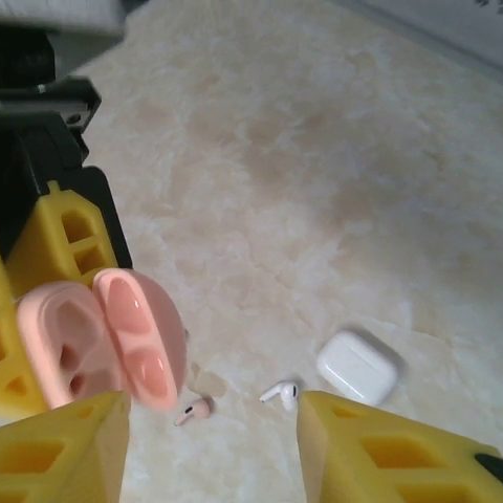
Operator: How far should you strafe to line up with the white earbud near (282, 394)?
Robot: Right 0.059 meters.
Operator: Does the pinkish earbud near (196, 411) lie left or right of the jaws?
Robot: Left.
Operator: How far is the shut white case near (358, 367) displaced sideways from the gripper fingers?
Robot: Right 0.117 meters.
Operator: How far past the fingertips, in the pointing direction, is the shut white case near (358, 367)?
Robot: 0.185 meters.
